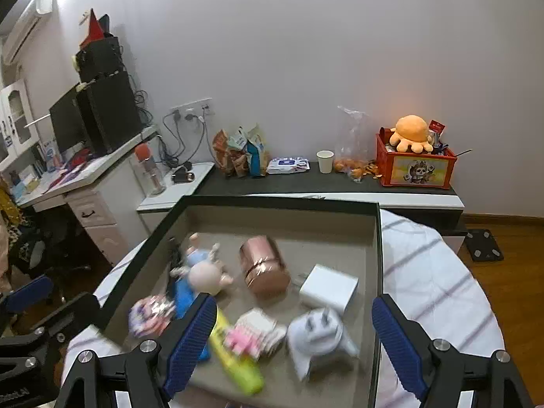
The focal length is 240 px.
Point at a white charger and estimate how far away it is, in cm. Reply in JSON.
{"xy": [329, 288], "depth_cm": 23.5}
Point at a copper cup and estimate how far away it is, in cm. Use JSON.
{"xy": [264, 269], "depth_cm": 23.6}
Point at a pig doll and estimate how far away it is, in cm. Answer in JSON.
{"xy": [206, 275], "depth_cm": 24.9}
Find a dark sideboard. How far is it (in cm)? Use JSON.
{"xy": [298, 183], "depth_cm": 103.0}
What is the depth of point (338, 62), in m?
0.822
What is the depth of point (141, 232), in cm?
104.7
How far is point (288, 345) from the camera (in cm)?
21.1
